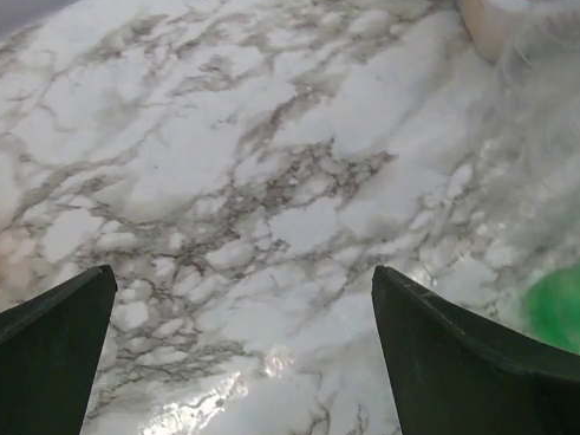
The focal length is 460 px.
Say the depth of pixel (x=247, y=181). (in centimeters) Round it. Digits only.
40

Who is nearer to the camera, pixel (x=119, y=348) or pixel (x=102, y=6)?
pixel (x=119, y=348)

How far away does pixel (x=440, y=280) sit from the point where this was shot (centimeters)? Round it. Digits only.
37

What depth does the camera see pixel (x=138, y=203) at (centimeters)? Round it. Digits only.
40

how far away is pixel (x=577, y=163) from the camera in this shot
(in centimeters) Round it. Digits only.
40

distance camera pixel (x=380, y=127)
(in centimeters) Round it. Digits only.
42

how far apart pixel (x=102, y=6) and pixel (x=138, y=203)
(in centimeters) Round it. Digits only.
24

